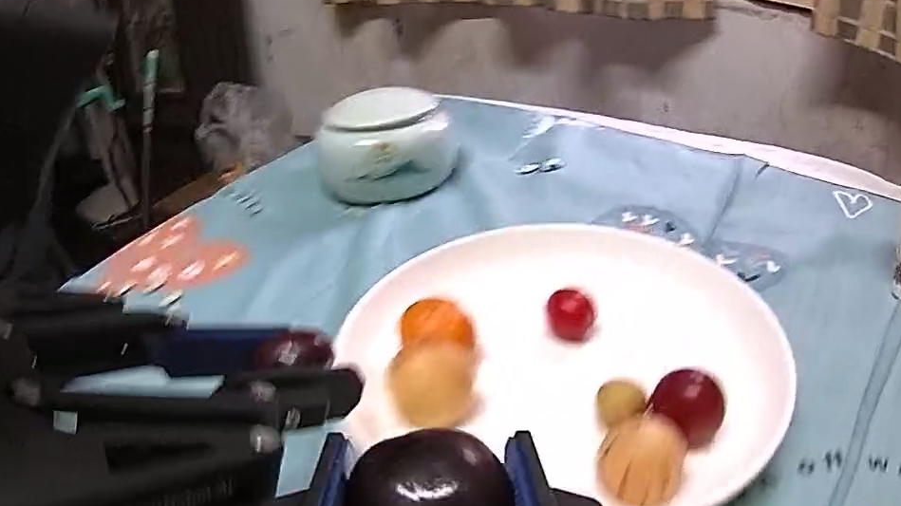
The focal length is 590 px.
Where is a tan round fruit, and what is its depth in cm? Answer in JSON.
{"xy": [431, 378], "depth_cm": 28.5}
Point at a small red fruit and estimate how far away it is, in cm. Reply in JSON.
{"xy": [569, 309], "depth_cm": 33.8}
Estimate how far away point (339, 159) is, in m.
0.51
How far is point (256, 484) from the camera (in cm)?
11.2
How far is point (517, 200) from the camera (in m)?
0.51
